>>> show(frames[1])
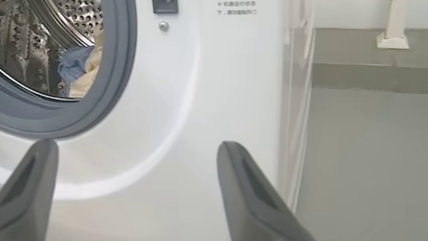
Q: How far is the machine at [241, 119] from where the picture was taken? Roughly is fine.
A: Depth: 14 inches.
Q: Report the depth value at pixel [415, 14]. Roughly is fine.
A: Depth: 51 inches.
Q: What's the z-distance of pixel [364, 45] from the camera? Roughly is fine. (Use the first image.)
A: Looks like 49 inches.
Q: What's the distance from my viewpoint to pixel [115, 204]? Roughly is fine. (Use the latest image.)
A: Roughly 18 inches from the viewpoint.
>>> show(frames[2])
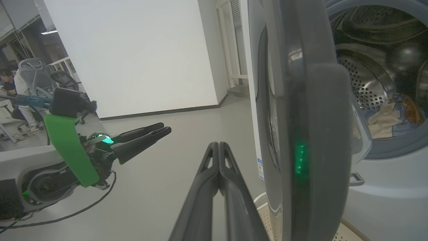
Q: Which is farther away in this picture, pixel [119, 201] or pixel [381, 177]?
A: Looks like pixel [119, 201].
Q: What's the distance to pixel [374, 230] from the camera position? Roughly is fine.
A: It's 14 inches away.
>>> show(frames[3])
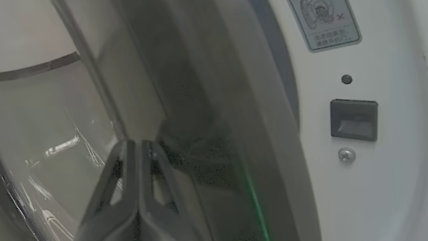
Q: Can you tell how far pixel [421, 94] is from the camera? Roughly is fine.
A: 8 inches.
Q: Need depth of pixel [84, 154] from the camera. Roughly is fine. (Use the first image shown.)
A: The depth is 18 inches.
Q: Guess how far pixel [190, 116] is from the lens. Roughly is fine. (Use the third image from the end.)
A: The camera is 15 inches from pixel [190, 116].
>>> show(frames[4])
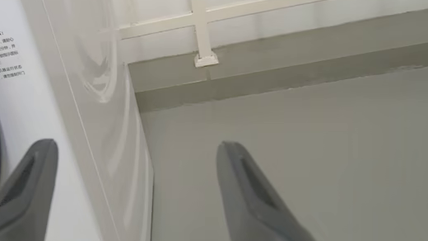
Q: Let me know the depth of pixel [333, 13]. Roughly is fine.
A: 57 inches.
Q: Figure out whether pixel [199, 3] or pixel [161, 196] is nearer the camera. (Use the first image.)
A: The closer one is pixel [199, 3].
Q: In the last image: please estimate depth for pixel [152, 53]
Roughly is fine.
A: 56 inches from the camera.
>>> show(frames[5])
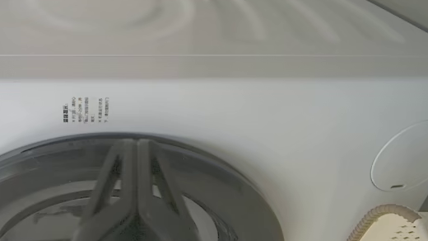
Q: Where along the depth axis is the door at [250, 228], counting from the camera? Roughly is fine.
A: I'd say 20 inches.
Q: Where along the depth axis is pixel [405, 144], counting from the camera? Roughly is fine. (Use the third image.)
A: 9 inches from the camera.
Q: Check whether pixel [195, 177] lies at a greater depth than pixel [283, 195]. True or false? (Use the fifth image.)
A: False.
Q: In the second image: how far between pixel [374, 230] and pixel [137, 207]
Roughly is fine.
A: approx 35 inches
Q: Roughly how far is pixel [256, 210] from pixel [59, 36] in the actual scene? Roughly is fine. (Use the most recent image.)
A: Around 12 inches, point to point.
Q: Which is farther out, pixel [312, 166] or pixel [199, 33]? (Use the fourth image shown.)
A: Pixel [199, 33] lies farther out.
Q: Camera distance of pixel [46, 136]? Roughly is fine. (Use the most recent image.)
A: Estimated at 15 inches.
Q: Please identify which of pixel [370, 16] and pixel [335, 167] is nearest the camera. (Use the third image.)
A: Pixel [370, 16] sits closer.
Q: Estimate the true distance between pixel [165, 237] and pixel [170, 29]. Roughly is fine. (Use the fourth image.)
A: Best guess: 28 inches.
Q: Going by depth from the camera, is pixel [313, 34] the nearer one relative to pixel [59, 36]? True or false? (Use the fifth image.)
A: False.
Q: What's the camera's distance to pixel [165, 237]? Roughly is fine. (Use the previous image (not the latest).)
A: Maybe 31 inches.
